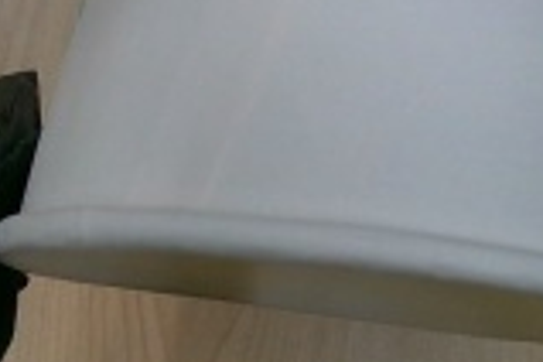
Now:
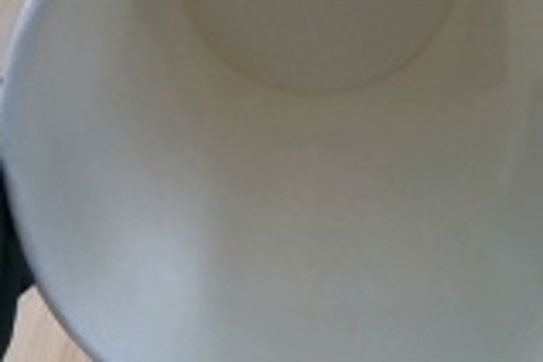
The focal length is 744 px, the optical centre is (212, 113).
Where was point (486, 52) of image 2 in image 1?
out of view
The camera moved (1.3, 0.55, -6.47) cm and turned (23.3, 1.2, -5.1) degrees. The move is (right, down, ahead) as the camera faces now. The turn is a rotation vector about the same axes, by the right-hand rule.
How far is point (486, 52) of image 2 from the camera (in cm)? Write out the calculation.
Match in image 1: out of view, so can't triangulate
Depth ≈ 11.4 cm
